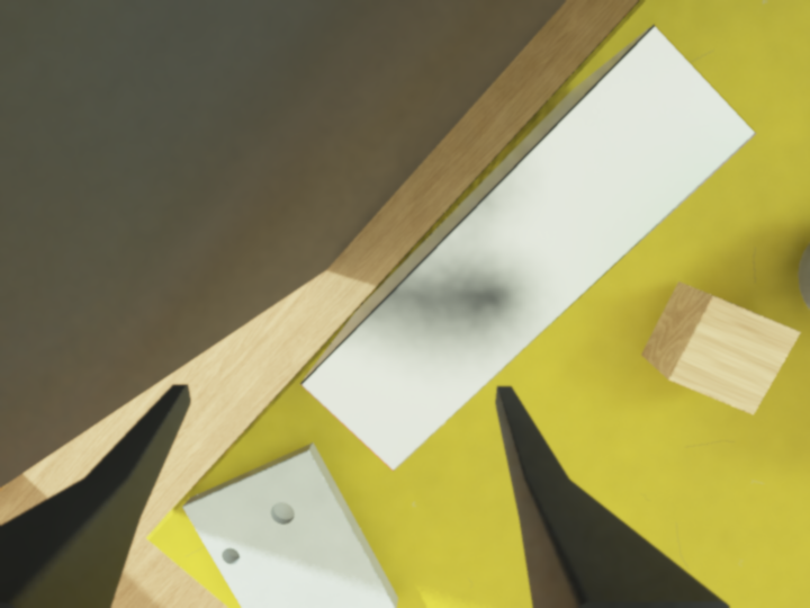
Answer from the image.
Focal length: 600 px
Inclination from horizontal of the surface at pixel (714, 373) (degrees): 0
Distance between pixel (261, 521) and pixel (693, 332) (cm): 24.2
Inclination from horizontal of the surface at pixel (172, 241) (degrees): 90
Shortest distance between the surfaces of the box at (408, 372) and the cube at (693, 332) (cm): 6.1
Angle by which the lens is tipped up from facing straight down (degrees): 12
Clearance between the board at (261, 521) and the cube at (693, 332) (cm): 17.8
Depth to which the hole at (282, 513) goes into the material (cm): 0.5
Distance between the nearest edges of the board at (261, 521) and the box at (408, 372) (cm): 7.1
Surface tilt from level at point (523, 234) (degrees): 0
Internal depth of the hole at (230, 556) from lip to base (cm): 0.7
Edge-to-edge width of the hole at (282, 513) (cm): 1.3
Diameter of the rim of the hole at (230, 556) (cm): 1.1
